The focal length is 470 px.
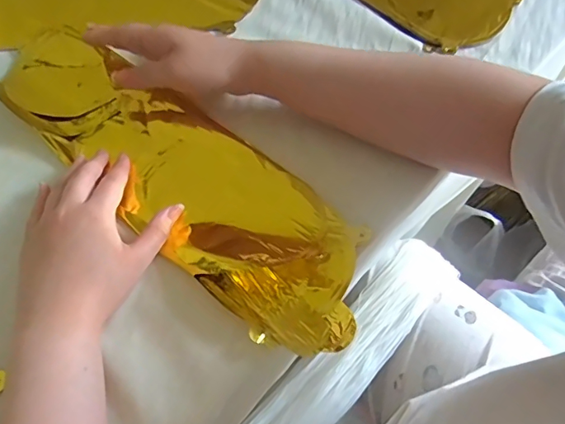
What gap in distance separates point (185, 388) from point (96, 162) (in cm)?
20.4

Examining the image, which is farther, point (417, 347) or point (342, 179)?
point (417, 347)

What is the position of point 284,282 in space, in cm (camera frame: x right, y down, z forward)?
(0.1, 5.5, 37.2)

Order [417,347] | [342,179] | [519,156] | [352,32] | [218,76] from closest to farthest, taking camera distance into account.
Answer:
[519,156] → [218,76] → [342,179] → [352,32] → [417,347]

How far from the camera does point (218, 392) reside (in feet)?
1.147

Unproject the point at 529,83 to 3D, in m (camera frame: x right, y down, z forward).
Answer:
(0.181, -0.095, 0.350)

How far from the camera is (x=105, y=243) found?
0.352m

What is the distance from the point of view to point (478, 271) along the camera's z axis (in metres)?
0.927

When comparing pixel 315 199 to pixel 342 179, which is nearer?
pixel 315 199

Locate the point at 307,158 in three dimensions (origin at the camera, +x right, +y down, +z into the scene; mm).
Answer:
(23, -51, 447)

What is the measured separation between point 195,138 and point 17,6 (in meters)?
0.289

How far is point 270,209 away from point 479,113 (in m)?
0.178

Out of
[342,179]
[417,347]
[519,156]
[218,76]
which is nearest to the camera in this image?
[519,156]

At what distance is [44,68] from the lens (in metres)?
0.476

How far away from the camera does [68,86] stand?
468 millimetres

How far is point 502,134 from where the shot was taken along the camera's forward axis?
14.21 inches

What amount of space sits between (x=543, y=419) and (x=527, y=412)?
16 millimetres

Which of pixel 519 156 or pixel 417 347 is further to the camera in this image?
pixel 417 347

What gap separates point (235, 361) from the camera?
354 millimetres

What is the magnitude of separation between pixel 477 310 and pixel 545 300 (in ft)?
0.607

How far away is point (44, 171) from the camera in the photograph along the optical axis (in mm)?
421

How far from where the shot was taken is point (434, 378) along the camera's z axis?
0.546 m
